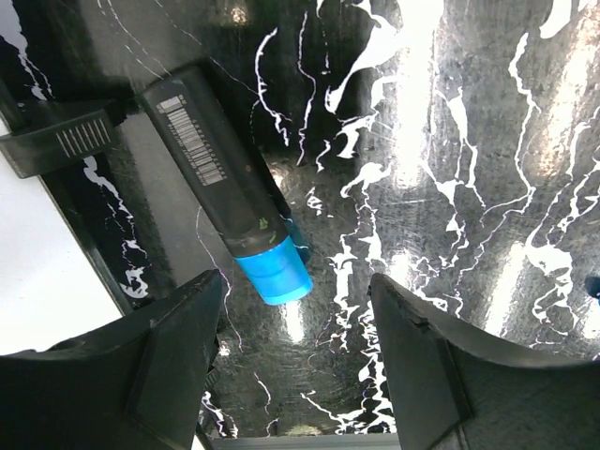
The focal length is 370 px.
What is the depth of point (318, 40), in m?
0.120
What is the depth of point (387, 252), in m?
0.175
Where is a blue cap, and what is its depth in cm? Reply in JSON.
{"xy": [276, 271], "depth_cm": 16.0}
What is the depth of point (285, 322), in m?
0.206
